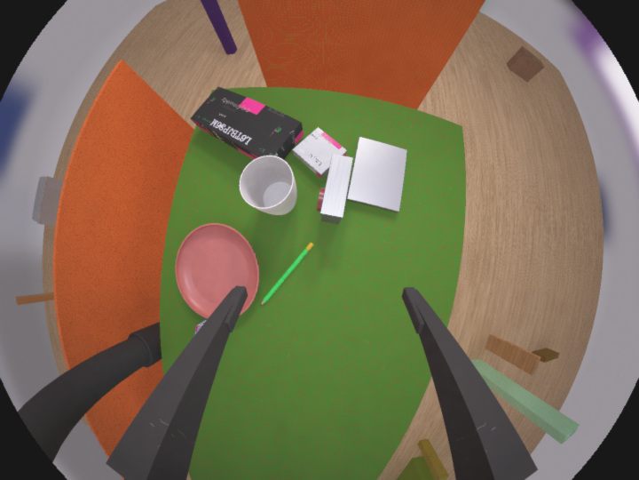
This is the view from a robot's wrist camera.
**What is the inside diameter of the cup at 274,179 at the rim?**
0.07 meters.

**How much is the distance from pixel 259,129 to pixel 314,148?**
0.10 meters.

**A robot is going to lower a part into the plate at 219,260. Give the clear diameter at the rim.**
0.16 meters.

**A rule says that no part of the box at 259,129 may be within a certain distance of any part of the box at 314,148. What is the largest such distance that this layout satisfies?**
0.01 meters.

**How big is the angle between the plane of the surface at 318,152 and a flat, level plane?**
0 degrees.

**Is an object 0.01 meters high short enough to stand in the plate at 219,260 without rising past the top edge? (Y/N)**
Y.

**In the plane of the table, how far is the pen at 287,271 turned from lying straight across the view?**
50 degrees.

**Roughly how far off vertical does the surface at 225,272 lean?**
90 degrees.

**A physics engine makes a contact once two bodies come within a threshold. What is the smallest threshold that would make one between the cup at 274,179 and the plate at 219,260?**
0.05 meters.

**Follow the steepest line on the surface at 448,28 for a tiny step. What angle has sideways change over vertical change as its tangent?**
0 degrees.

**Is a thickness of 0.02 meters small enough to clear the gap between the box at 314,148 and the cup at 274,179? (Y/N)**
Y.

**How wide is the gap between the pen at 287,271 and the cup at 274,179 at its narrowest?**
0.06 meters.

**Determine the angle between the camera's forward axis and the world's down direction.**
3 degrees.

